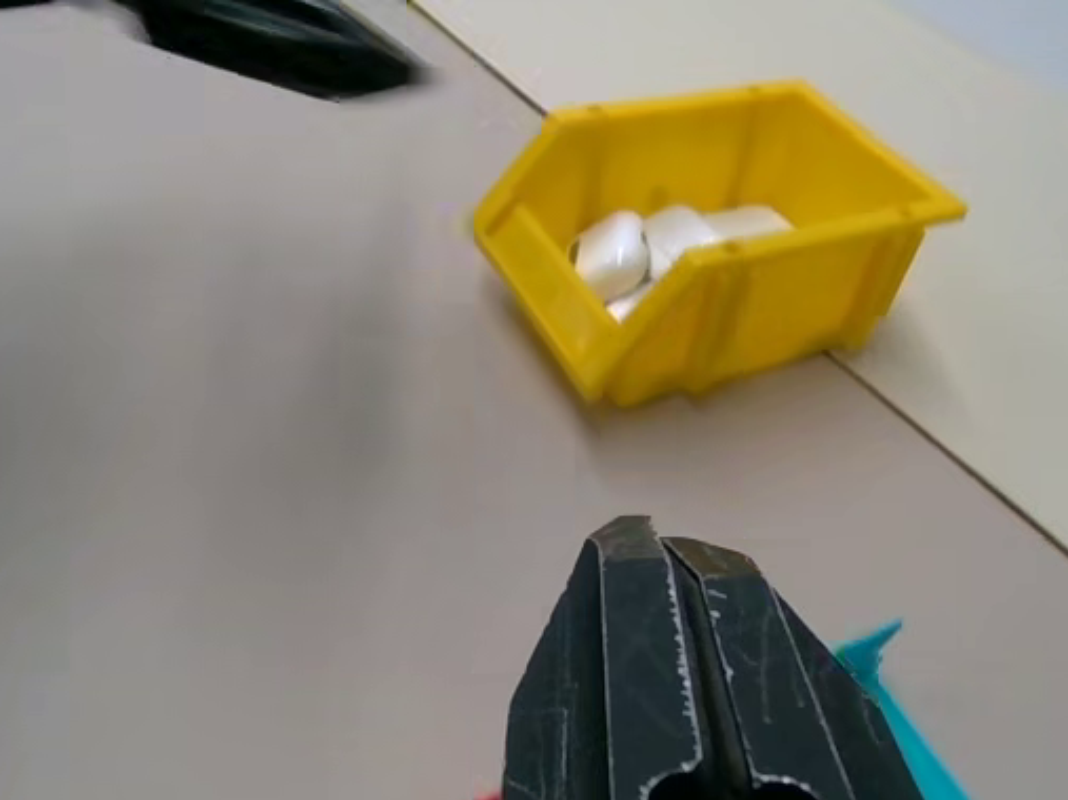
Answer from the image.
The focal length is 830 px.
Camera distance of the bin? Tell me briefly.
Somewhere near 0.31 meters.
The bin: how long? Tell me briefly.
close to 0.19 meters
